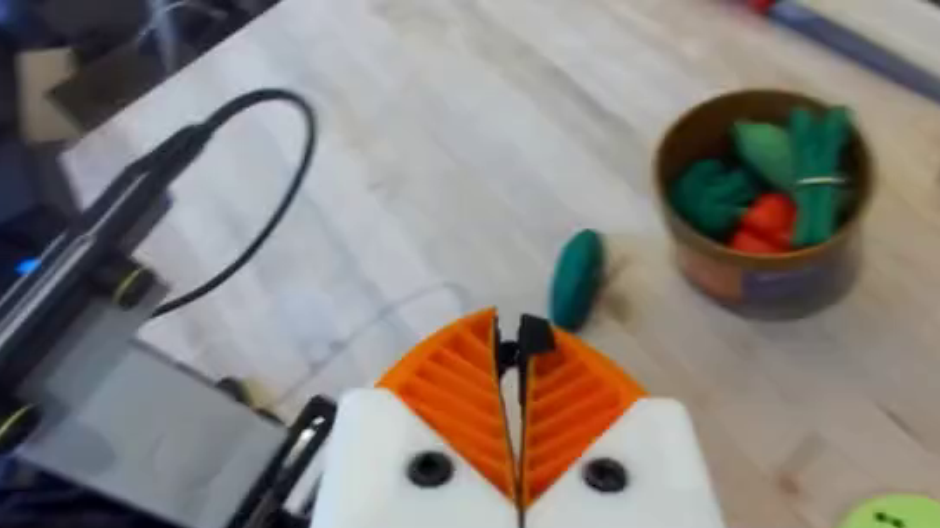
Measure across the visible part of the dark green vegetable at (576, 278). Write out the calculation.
True span ≈ 3.9 cm
Endpoints: (554, 269), (599, 287)
Apparent span = sqrt((599 - 554)^2 + (287 - 269)^2) = 48 px
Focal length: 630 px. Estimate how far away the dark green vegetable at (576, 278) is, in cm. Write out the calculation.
Depth = focal length * true span / apparent span = 630 * 3.9 / 48 = 51.2 cm
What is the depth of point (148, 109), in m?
0.766
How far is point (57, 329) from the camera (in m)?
0.231
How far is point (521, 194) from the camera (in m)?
0.574
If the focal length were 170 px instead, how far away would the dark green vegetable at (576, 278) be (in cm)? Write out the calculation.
Depth = focal length * true span / apparent span = 170 * 3.9 / 48 = 13.8 cm
